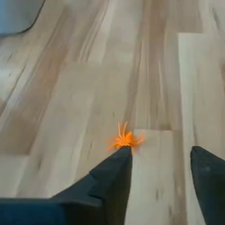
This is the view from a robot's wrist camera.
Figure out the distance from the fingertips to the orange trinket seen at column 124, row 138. 85 mm
